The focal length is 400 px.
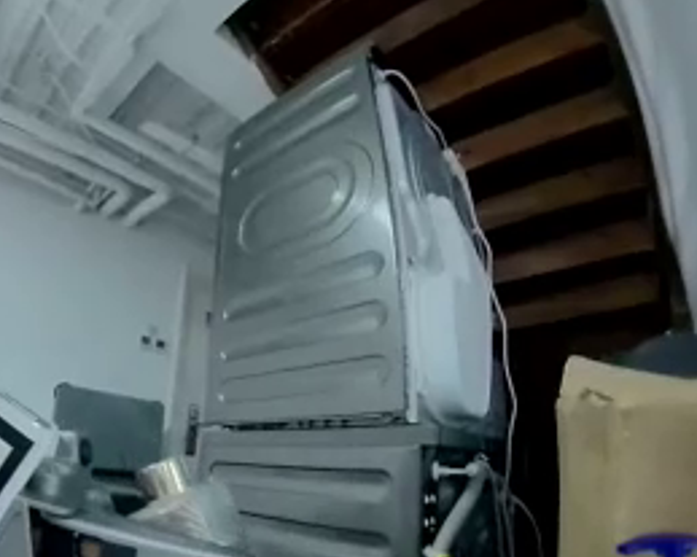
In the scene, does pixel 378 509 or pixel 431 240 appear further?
pixel 431 240

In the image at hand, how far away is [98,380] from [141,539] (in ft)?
7.179

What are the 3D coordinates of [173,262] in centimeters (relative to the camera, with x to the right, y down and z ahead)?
(-119.4, -14.0, 266.2)

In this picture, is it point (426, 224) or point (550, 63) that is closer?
point (426, 224)

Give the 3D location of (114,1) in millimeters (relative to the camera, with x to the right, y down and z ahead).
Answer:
(-917, -1268, 1458)

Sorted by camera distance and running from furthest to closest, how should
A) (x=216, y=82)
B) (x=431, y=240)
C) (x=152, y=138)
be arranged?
(x=152, y=138), (x=216, y=82), (x=431, y=240)

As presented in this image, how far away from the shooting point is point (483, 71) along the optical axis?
156.7 centimetres

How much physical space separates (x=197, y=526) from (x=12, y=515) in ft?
0.309

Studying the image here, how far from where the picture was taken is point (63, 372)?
1.713 metres

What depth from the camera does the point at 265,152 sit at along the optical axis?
102.0 cm

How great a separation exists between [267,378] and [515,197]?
1.526 m

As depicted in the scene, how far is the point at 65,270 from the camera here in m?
1.924

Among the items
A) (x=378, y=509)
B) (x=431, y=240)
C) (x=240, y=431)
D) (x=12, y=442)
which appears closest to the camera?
(x=12, y=442)

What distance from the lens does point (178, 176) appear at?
2.294m

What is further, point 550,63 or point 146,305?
point 146,305

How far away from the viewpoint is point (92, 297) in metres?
2.018

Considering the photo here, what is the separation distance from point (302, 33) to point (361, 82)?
92.7 cm

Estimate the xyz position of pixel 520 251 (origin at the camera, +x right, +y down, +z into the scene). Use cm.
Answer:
(83.1, -14.1, 202.5)

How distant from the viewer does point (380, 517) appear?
54.6 centimetres

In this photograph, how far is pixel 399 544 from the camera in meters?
0.516

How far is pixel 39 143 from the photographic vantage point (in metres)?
1.708

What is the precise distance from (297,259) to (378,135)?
0.973 ft

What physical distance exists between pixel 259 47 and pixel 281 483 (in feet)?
5.606
